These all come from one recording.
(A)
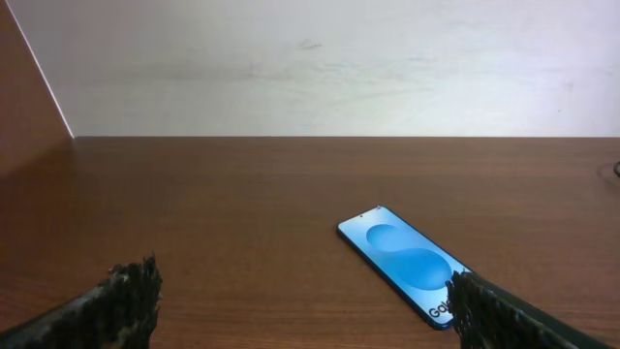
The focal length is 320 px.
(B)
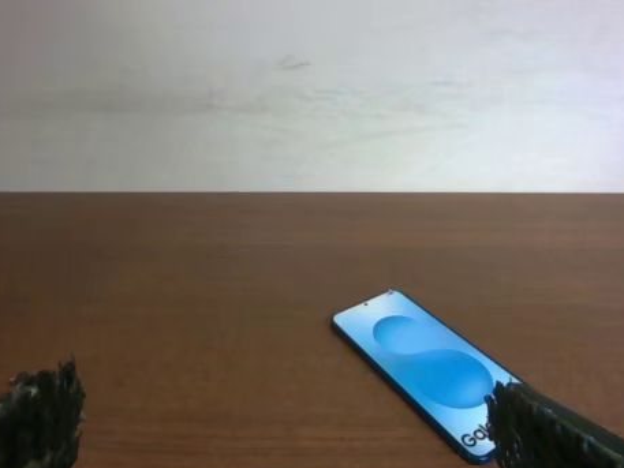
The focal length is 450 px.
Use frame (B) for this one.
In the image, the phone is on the right.
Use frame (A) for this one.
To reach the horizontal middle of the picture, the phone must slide left.
